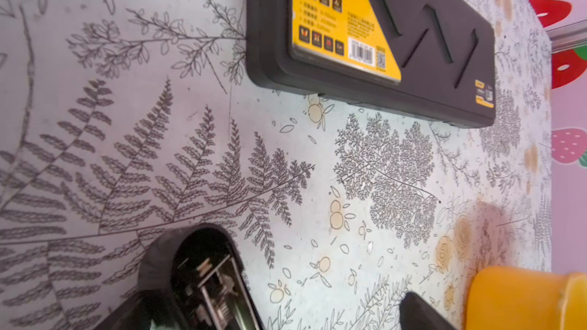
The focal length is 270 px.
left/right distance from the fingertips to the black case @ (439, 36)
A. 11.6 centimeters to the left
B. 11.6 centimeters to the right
B
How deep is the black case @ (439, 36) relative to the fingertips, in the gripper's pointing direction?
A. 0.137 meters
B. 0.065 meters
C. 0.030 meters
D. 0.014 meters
A
